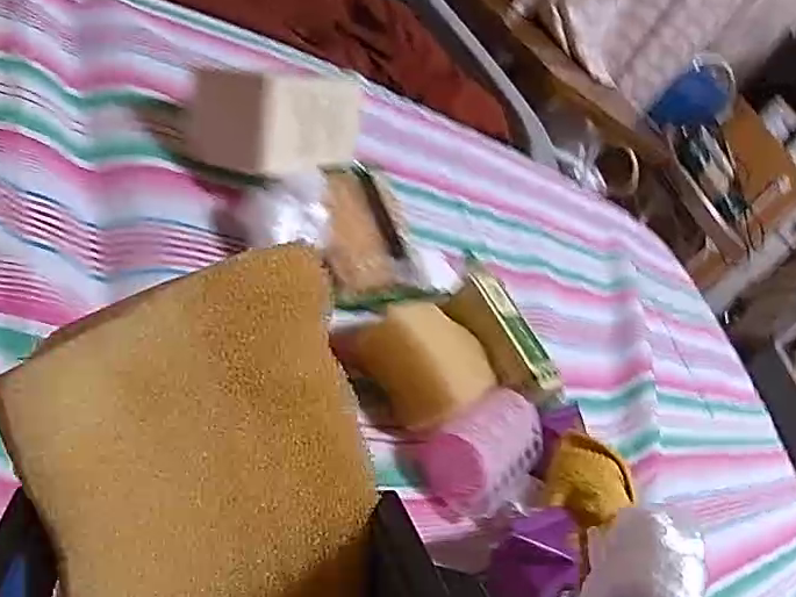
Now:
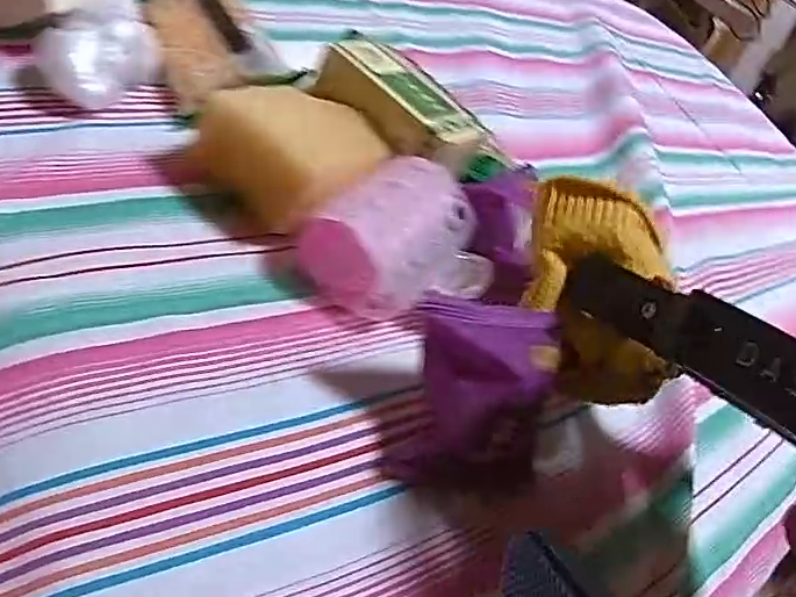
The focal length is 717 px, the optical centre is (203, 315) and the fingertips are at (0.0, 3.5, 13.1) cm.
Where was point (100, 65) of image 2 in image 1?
[295, 241]
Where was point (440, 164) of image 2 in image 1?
[531, 403]
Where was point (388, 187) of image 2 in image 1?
[499, 418]
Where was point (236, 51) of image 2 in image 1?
[394, 256]
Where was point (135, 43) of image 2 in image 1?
[324, 227]
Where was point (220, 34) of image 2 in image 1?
[381, 233]
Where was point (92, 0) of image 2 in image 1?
[296, 174]
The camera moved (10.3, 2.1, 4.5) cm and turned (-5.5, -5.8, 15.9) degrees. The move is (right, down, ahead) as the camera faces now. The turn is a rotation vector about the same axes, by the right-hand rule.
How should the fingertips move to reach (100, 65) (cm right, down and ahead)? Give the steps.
In image 1: (295, 241)
Lens distortion: small
With the camera's turn undone = (295, 241) rotated by (5.5, 5.8, -15.9) degrees = (337, 136)
Parallax in x = 337 - 100 = 237 px
Pixels from centre = 337 - 203 = 134 px
Depth = (focal length * move right - pixels from centre * move ahead) / parallax = (717 * 10.3 - 134 * 4.5) / 237 = (7385.1 - 603) / 237 = 6782.1 / 237 = 28.6 cm
Right of the camera ~ -4.3 cm
Down from the camera ~ -10.5 cm
Offset = (right, down, depth) - fingertips = (-4.3, -10.5, 28.6) - (0.0, 3.5, 13.1) = (-4.3, -14.0, 15.5) cm
If I closed now, would that point be between the fingertips? no
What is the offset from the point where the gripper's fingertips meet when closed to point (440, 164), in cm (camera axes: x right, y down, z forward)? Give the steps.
In image 1: (531, 403)
Lens distortion: too large to triangulate
Estimated depth ~ 26.3 cm
Right of the camera ~ 9.2 cm
Down from the camera ~ -5.9 cm
Offset = (right, down, depth) - fingertips = (9.2, -5.9, 26.3) - (0.0, 3.5, 13.1) = (9.2, -9.4, 13.2) cm
If I closed now, would that point be between the fingertips? no
